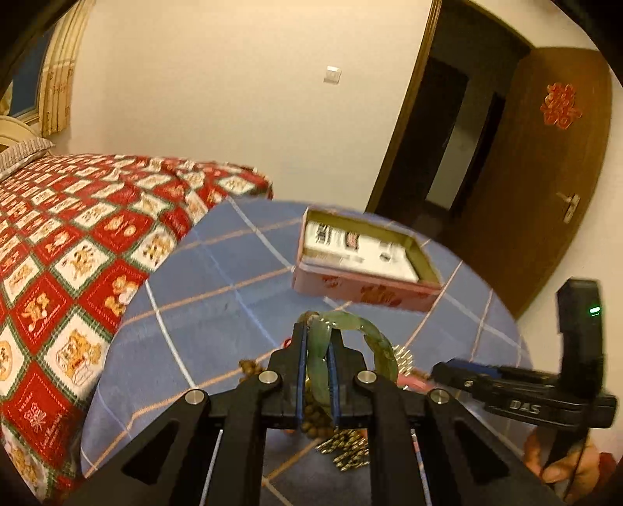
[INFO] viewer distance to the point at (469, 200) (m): 1.575
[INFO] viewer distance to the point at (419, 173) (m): 2.758
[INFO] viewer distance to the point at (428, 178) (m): 2.782
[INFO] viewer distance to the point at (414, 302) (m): 0.297
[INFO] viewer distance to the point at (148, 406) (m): 0.126
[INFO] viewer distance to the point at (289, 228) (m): 0.396
